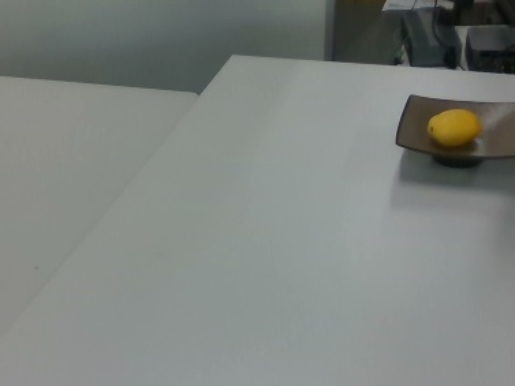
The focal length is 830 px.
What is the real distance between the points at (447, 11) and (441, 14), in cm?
0.9
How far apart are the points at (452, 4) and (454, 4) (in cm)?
0.7
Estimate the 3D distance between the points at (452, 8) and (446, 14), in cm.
1.1
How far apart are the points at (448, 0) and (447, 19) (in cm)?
2.7
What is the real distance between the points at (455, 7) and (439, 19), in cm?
2.7
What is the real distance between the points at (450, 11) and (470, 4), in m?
0.10
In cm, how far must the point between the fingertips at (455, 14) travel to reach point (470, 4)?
4.5
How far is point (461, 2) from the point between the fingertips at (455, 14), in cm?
4.5
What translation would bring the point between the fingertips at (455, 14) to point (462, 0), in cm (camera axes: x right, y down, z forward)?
1.9, -2.9, 2.8
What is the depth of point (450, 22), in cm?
117.3
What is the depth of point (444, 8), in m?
1.16
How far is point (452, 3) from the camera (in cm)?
115.0
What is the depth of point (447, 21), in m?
1.17
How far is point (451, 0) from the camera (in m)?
1.15
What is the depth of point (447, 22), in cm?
117.0
